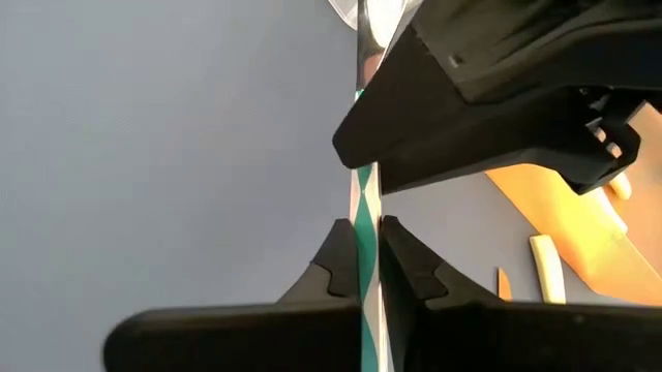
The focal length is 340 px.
> How far from the camera would you say the spot at x=427, y=217 is in mm?
Its depth is about 262 mm.
> Pick the farther one: the spot at x=385, y=98 or the spot at x=555, y=260.
The spot at x=555, y=260 is deeper.
> From where this photo was taken, how far away is the spot at x=89, y=18 in mm?
188 mm.
> camera to the spot at x=259, y=341 distance pls
I need it in mm.
The depth is 36 mm.
> Camera distance of the spot at x=532, y=172 in mm?
Somewhere near 267 mm.
> Find the distance between the spot at x=136, y=184 and the camera. I need it in mm.
I'd say 181 mm.
> Please determine how far apart the spot at x=89, y=18 and the spot at x=136, y=184 are. I need it in mm.
99 mm
